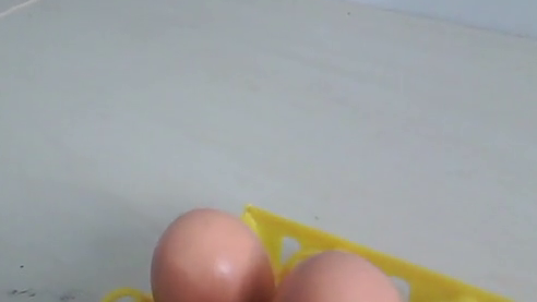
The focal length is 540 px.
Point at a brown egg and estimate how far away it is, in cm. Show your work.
Position in the image: (212, 276)
Edge pixels: (153, 292), (269, 267)
Apparent span = √((269 − 153)² + (292 − 267)²) = 119 px
Real span ≈ 3.9 cm
Distance from the camera = focal length × real span ÷ apparent span = 540 × 3.9 ÷ 119 = 17.7 cm
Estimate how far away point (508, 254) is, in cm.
24.2
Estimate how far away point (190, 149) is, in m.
0.334
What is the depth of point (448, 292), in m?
0.191
